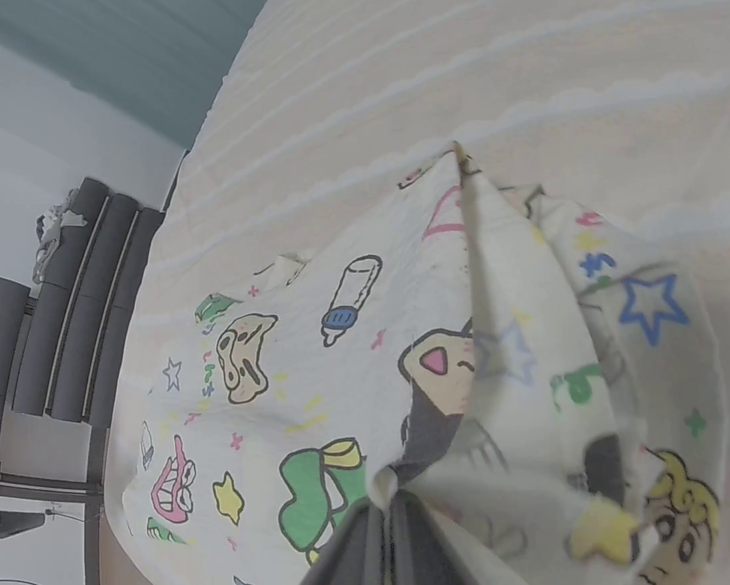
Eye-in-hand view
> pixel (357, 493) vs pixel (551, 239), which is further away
Pixel (551, 239) is more distant.
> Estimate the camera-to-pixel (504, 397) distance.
The depth is 3.4 inches.
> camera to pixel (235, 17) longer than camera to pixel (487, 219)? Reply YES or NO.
YES
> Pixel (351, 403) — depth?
Maybe 4.1 inches.
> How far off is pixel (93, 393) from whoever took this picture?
It's roughly 51.9 inches from the lens.
